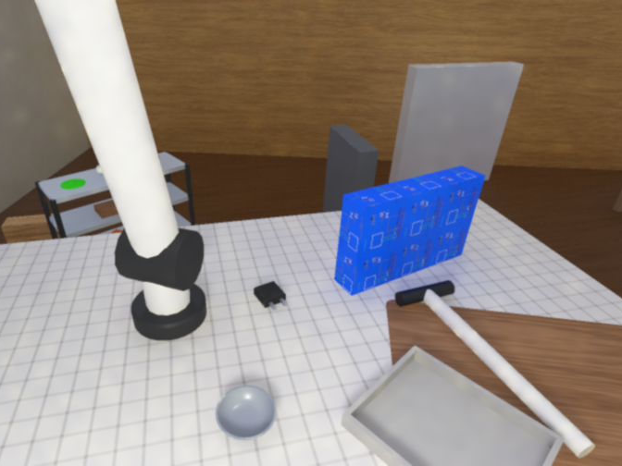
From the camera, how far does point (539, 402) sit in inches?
22.67

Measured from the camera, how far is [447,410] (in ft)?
1.892

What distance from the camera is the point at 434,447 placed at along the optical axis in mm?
529

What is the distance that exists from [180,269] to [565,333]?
25.06 inches

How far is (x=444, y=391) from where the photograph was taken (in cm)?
60.3

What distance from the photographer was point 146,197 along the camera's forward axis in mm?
513

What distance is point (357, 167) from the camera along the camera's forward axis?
224.4 cm

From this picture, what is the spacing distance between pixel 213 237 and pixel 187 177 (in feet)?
2.879

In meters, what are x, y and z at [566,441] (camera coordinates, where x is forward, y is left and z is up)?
(0.541, -0.312, -0.257)

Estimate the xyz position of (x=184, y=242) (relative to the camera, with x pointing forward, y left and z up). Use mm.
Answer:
(588, 186, -14)

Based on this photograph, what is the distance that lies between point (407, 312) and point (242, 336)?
0.293 m

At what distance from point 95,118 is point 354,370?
0.487 m

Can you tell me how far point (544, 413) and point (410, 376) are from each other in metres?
0.167

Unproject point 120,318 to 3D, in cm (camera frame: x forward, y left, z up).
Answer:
(67.7, 32.7, -14.7)

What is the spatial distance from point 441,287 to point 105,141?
60.4 centimetres

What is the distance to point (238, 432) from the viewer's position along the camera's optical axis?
0.518 meters

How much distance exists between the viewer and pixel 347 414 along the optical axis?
1.750ft

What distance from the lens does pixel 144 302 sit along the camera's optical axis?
0.664 meters
